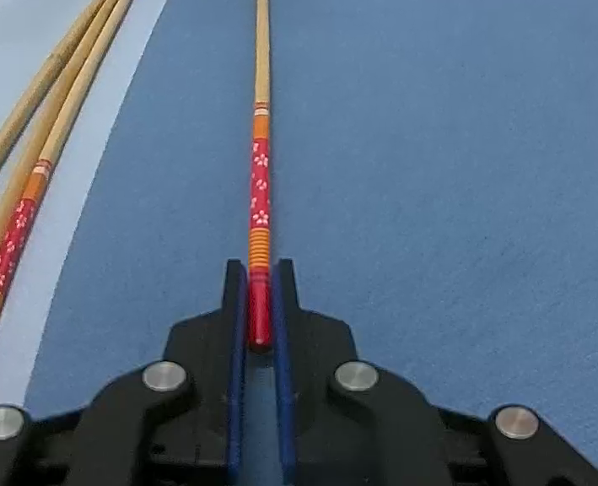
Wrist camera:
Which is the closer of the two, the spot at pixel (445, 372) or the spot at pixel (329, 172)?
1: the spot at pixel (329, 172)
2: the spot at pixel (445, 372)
2
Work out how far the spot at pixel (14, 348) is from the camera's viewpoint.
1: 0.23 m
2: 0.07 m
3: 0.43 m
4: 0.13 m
4
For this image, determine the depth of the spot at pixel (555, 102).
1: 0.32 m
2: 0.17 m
2
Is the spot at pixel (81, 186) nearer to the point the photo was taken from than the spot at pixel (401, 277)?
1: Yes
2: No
2
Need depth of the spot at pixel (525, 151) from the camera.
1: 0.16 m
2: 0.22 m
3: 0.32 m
1
